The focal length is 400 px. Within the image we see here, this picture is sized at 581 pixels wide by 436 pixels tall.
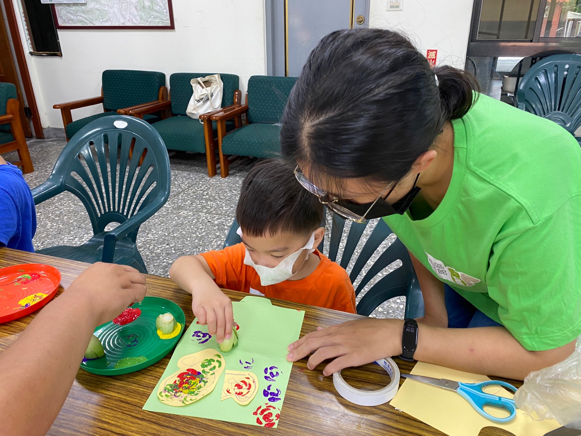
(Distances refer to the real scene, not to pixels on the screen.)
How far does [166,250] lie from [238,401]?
1906 mm

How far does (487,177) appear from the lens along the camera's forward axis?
0.66m

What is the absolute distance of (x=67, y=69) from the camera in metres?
4.57

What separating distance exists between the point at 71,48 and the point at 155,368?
15.9 feet

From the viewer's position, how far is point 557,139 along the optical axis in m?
0.70

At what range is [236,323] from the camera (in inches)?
32.1

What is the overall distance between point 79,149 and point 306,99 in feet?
4.53

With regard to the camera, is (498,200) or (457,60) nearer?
(498,200)

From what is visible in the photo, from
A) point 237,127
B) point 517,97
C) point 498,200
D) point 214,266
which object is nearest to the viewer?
point 498,200

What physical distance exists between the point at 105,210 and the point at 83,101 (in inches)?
114

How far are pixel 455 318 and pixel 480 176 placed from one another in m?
0.59

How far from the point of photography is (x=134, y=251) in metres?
1.62

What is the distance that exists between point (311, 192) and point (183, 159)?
144 inches

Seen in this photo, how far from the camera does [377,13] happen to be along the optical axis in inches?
135

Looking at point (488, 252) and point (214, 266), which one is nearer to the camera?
point (488, 252)

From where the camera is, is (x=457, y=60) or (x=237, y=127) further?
(x=237, y=127)

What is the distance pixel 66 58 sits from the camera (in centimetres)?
452

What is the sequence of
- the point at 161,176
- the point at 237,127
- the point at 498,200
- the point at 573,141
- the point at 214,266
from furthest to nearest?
1. the point at 237,127
2. the point at 161,176
3. the point at 214,266
4. the point at 573,141
5. the point at 498,200

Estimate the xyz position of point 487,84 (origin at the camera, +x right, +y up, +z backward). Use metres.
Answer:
(1.78, 1.21, -3.61)

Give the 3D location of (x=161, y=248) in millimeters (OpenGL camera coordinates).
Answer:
(-787, -188, -2439)

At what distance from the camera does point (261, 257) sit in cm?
100

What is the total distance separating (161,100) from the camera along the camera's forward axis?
13.6 ft

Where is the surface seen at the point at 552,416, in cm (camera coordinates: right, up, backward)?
(37, -28, -56)
